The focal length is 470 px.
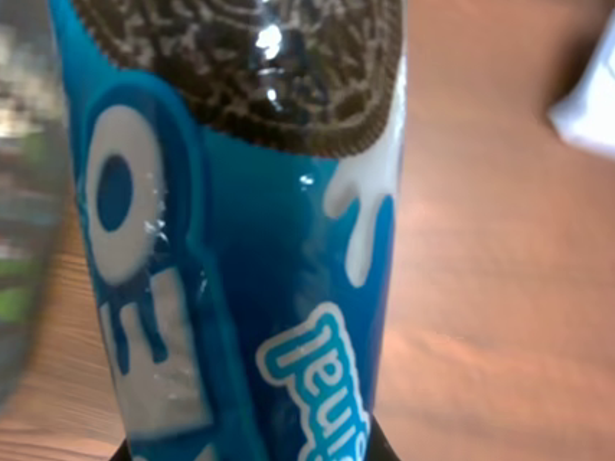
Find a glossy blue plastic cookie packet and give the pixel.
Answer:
(247,251)

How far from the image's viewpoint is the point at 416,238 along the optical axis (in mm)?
474

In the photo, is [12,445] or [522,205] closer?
[12,445]

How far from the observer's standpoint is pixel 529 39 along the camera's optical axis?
0.507m

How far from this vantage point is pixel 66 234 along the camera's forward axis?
0.423 metres

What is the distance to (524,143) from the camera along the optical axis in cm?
49.8

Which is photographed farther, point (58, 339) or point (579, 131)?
point (579, 131)

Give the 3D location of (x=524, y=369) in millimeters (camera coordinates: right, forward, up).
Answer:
(207, 481, -134)

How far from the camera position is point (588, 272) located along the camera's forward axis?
1.631 ft

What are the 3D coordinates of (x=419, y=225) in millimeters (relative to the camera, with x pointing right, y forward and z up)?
(107, 476, 5)

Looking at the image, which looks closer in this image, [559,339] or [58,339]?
[58,339]

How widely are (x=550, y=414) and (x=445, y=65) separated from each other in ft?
1.168

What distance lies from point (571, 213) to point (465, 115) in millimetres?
142

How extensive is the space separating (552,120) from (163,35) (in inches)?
20.72

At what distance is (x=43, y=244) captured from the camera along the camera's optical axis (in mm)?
400

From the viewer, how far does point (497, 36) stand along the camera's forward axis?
502 mm

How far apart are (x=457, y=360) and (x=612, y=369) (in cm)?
15.3

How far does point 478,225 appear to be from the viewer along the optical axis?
19.07 inches
